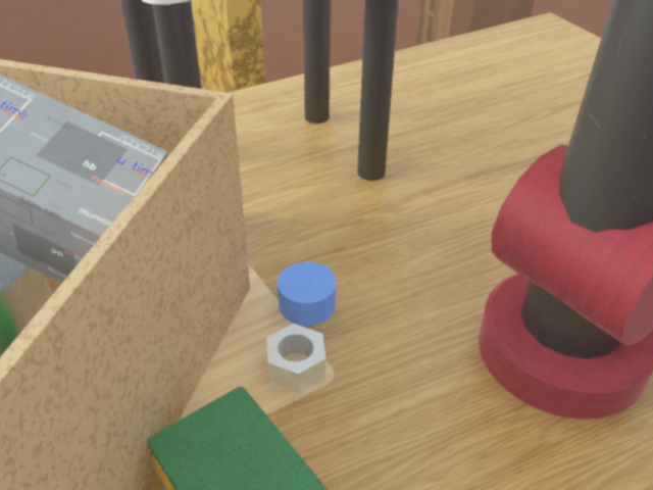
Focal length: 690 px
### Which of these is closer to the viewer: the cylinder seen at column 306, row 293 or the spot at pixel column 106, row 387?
The spot at pixel column 106, row 387

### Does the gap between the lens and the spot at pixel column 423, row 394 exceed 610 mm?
No

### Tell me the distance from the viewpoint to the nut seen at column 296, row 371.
Roughly 453 mm

